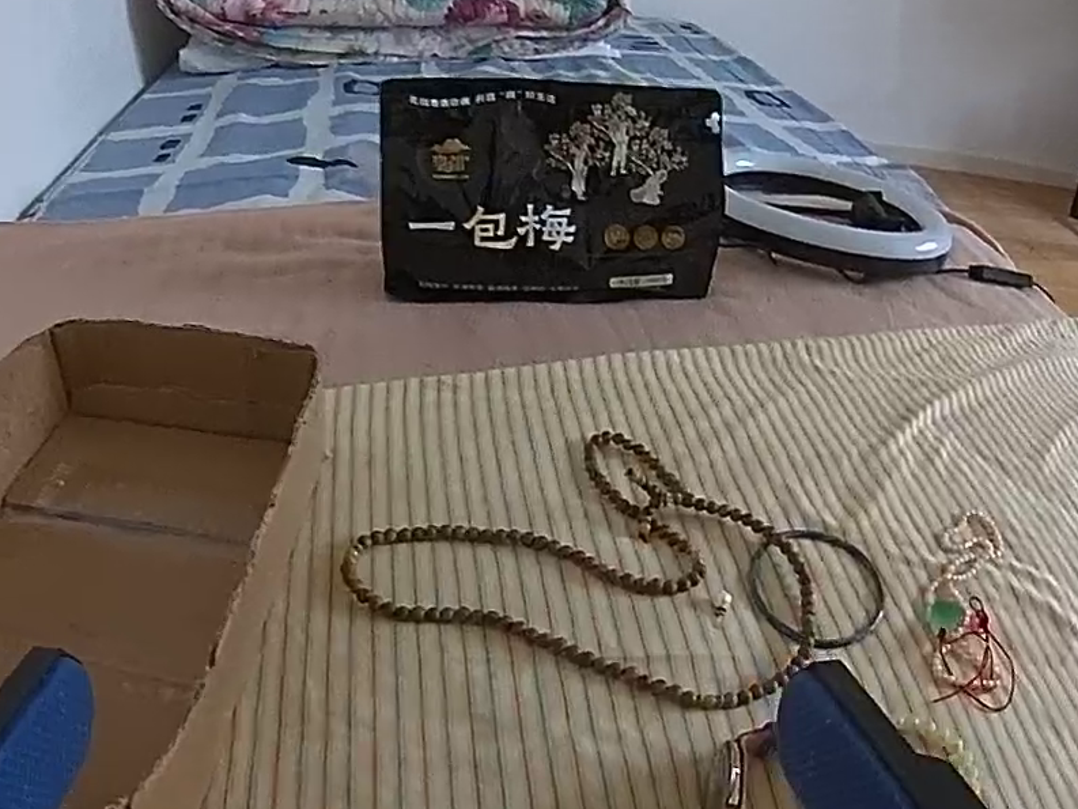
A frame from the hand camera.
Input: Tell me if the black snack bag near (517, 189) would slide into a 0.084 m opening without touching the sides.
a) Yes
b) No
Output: b
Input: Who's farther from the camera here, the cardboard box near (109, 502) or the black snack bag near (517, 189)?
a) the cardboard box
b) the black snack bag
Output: b
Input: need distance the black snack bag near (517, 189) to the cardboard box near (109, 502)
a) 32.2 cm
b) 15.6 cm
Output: a
